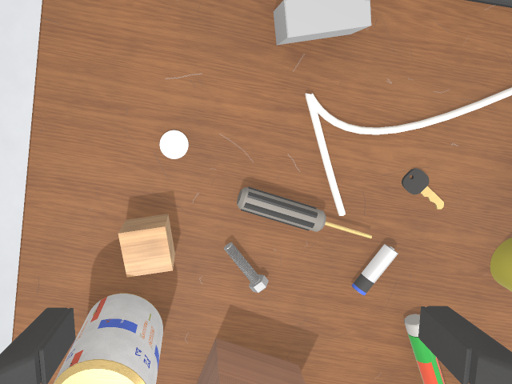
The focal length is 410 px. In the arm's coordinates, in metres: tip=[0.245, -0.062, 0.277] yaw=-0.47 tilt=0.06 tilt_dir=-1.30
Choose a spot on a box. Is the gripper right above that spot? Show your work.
Box: at (319, 19)
Spot straight below the gripper: (213, 177)
Error right in the picture ≈ 0.076 m
Error up in the picture ≈ 0.125 m
Picture right, in the arm's axes = (cos(yaw), sin(yaw)) = (cos(-0.47), sin(-0.47)) = (0.892, -0.453)
Picture up, in the arm's axes = (-sin(yaw), cos(yaw)) = (0.453, 0.892)
Move = error right × picture right + error up × picture up = 0.076 × (0.892, -0.453) + 0.125 × (0.453, 0.892) = (0.124, 0.077) m
New position = tip + move = (0.245, -0.062) + (0.124, 0.077) = (0.369, 0.015) m
Length of the move = √(0.124² + 0.077²) = 0.146 m
Lined up (within 0.02 m)? 0.146 ≥ 0.02, so no
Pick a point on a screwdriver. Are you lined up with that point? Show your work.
Screwdriver: at (286, 211)
Spot straight below the gripper: (213, 177)
Error right in the picture ≈ 0.062 m
Error up in the picture ≈ -0.027 m
Picture right, in the arm's axes = (cos(yaw), sin(yaw)) = (cos(-0.47), sin(-0.47)) = (0.892, -0.453)
Picture up, in the arm's axes = (-sin(yaw), cos(yaw)) = (0.453, 0.892)
Move = error right × picture right + error up × picture up = 0.062 × (0.892, -0.453) + (-0.027) × (0.453, 0.892) = (0.043, -0.052) m
New position = tip + move = (0.245, -0.062) + (0.043, -0.052) = (0.288, -0.114) m
Length of the move = √(0.043² + (-0.052)²) = 0.067 m
Lined up (within 0.02 m)? 0.067 ≥ 0.02, so no
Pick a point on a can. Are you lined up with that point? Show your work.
Can: at (116, 344)
Spot straight below the gripper: (213, 177)
Error right in the picture ≈ -0.077 m
Error up in the picture ≈ -0.110 m
Picture right, in the arm's axes = (cos(yaw), sin(yaw)) = (cos(-0.47), sin(-0.47)) = (0.892, -0.453)
Picture up, in the arm's axes = (-sin(yaw), cos(yaw)) = (0.453, 0.892)
Move = error right × picture right + error up × picture up = -0.077 × (0.892, -0.453) + (-0.110) × (0.453, 0.892) = (-0.119, -0.063) m
New position = tip + move = (0.245, -0.062) + (-0.119, -0.063) = (0.126, -0.125) m
Length of the move = √((-0.119)² + (-0.063)²) = 0.135 m
Lined up (within 0.02 m)? 0.135 ≥ 0.02, so no
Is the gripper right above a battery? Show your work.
Battery: at (374, 270)
Spot straight below the gripper: (213, 177)
Error right in the picture ≈ 0.146 m
Error up in the picture ≈ -0.085 m
Picture right, in the arm's axes = (cos(yaw), sin(yaw)) = (cos(-0.47), sin(-0.47)) = (0.892, -0.453)
Picture up, in the arm's axes = (-sin(yaw), cos(yaw)) = (0.453, 0.892)
Move = error right × picture right + error up × picture up = 0.146 × (0.892, -0.453) + (-0.085) × (0.453, 0.892) = (0.092, -0.142) m
New position = tip + move = (0.245, -0.062) + (0.092, -0.142) = (0.337, -0.204) m
Length of the move = √(0.092² + (-0.142)²) = 0.169 m
Lined up (within 0.02 m)? 0.169 ≥ 0.02, so no
